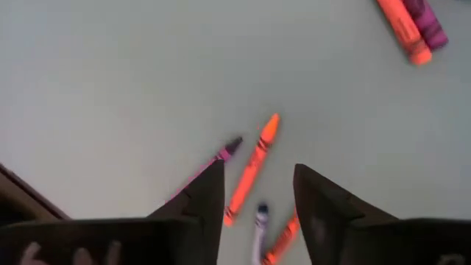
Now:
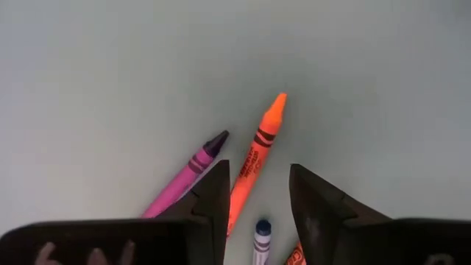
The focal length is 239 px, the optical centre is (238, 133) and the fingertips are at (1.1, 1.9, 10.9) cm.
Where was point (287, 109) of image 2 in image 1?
[280, 125]
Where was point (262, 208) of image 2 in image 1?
[262, 194]
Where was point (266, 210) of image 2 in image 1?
[265, 196]
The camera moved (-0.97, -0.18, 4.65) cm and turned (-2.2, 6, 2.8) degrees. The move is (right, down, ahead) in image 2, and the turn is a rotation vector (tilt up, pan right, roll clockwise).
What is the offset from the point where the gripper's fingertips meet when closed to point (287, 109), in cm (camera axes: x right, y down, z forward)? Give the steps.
In image 1: (280, 125)
Lens distortion: small
Corrected for the turn = (280, 125) rotated by (2.2, -6, -2.8) degrees = (254, 115)
Disparity in x = 254 − 287 = -33 px
Pixels from centre = 254 − 238 = 16 px
Depth = (focal length × move right − pixels from centre × move ahead) ÷ disparity = (239 × (-0.97) − 16 × 4.65) ÷ (-33) = (-231.83 − 74.4) ÷ (-33) = -306.23 ÷ (-33) = 9.3 cm
Right of the camera = (x − centre x) × depth ÷ focal length = (287 − 238) × 9.3 ÷ 239 = 1.9 cm
Down from the camera = (y − centre y) × depth ÷ focal length = (109 − 133) × 9.3 ÷ 239 = -0.9 cm
From the fingertips = (right, down, depth) − fingertips = (1.9, -0.9, 9.3) − (1.1, 1.9, 10.9) = (0.8, -2.8, -1.6) cm
Is that point where the fingertips would close? no
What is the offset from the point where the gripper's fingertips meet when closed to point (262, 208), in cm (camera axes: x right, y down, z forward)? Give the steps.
In image 1: (262, 194)
Lens distortion: small
Corrected for the turn = (262, 194) rotated by (2.2, -6, -2.8) degrees = (239, 183)
Disparity in y = 183 − 208 = -25 px
Pixels from centre = 183 − 133 = 50 px
Depth = (focal length × move down − pixels from centre × move ahead) ÷ disparity = (239 × (-0.18) − 50 × 4.65) ÷ (-25) = (-43.02 − 232.5) ÷ (-25) = -275.52 ÷ (-25) = 11.0 cm
Right of the camera = (x − centre x) × depth ÷ focal length = (262 − 238) × 11.0 ÷ 239 = 1.1 cm
Down from the camera = (y − centre y) × depth ÷ focal length = (208 − 133) × 11.0 ÷ 239 = 3.5 cm
From the fingertips = (right, down, depth) − fingertips = (1.1, 3.5, 11.0) − (1.1, 1.9, 10.9) = (0.0, 1.6, 0.1) cm
Is that point where the fingertips would close? maybe
